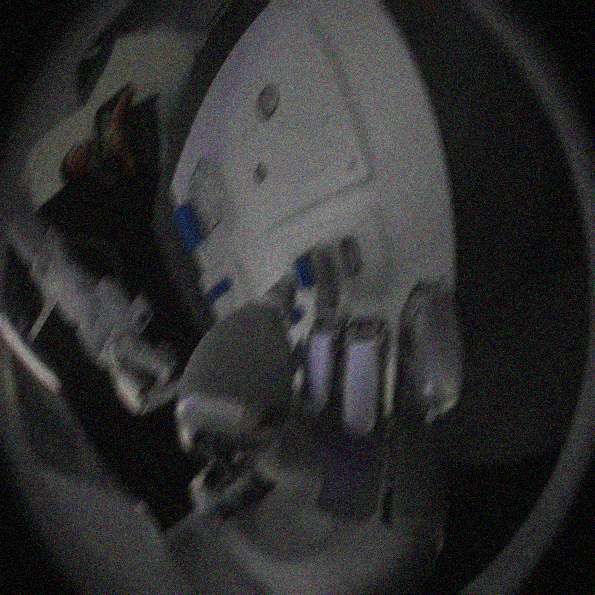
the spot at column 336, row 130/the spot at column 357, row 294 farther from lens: The spot at column 357, row 294.
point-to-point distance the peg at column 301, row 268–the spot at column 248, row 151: 4.1 in.
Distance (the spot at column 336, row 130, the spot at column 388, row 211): 2.2 in.
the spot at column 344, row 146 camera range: 3.7 in.
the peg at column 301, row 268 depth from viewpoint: 5.5 in.
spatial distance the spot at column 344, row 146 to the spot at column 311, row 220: 2.3 in.
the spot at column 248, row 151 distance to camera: 5.2 in.
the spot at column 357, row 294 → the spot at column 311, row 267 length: 2.0 in.
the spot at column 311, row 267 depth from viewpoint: 5.1 in.
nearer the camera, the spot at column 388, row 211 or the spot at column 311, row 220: The spot at column 388, row 211.
